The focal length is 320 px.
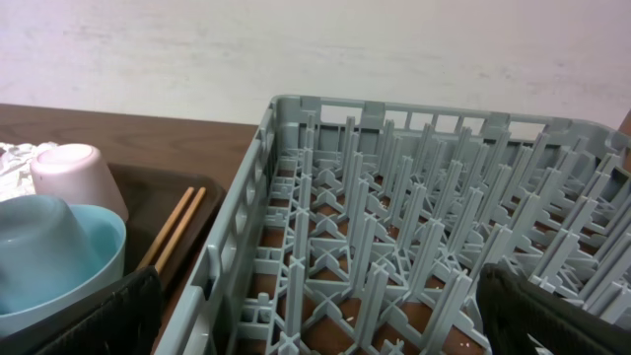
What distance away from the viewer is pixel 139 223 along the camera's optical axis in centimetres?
35.5

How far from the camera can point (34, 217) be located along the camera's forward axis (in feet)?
0.733

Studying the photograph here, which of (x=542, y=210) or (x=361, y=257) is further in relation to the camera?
(x=542, y=210)

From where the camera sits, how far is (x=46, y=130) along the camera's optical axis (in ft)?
1.761

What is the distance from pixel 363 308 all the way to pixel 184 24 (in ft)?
1.704

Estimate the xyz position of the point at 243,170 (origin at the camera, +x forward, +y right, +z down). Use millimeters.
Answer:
(276, -60, -5)

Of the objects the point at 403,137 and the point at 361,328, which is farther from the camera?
the point at 403,137

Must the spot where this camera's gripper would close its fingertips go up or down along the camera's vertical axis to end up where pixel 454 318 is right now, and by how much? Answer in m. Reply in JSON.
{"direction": "down", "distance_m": 0.063}

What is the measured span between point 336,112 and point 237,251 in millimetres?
312

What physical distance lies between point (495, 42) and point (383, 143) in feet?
0.835

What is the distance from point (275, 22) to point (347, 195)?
1.051 feet

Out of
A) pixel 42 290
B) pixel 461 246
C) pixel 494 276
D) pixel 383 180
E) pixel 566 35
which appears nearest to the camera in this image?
pixel 494 276

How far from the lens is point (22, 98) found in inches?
24.08

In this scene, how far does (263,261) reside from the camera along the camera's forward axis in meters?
0.302

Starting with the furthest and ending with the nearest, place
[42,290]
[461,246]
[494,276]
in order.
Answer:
[461,246]
[42,290]
[494,276]

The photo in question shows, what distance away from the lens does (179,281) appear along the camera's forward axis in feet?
0.972

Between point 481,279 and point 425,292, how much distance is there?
0.692ft

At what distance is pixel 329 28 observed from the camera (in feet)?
1.691

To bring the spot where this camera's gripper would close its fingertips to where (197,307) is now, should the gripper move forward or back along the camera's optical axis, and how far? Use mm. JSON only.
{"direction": "forward", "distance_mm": 74}

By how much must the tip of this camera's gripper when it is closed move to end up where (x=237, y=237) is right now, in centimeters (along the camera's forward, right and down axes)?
(15.2, -5.8, 1.2)

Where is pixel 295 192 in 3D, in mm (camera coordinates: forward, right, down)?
(399, -22, 21)

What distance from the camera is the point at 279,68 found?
0.552 metres

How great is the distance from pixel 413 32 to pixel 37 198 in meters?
0.521

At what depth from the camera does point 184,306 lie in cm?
16.1

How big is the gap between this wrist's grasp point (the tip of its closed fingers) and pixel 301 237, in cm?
16.5

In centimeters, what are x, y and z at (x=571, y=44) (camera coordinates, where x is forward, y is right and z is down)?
(50.4, 41.1, -20.9)
